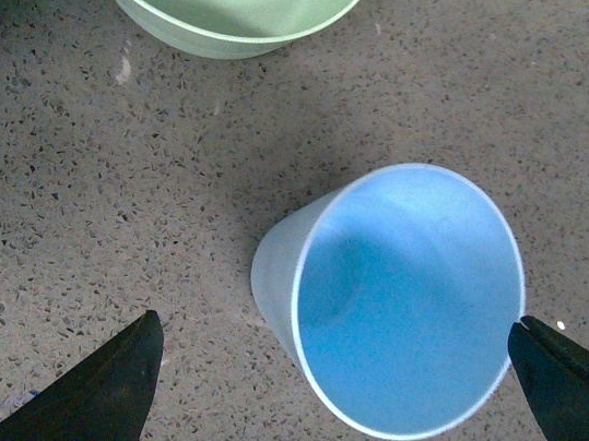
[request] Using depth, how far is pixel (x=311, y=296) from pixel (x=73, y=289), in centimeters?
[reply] Straight line: 9.7 centimeters.
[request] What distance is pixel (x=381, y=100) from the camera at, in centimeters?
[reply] 21.9 centimeters, roughly.
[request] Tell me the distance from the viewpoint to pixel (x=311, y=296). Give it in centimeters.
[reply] Maybe 19.4 centimeters.
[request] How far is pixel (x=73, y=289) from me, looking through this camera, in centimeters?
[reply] 16.3 centimeters or so.
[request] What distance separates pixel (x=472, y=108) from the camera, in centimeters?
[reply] I'd estimate 23.9 centimeters.
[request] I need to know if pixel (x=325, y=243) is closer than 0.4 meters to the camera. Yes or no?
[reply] yes
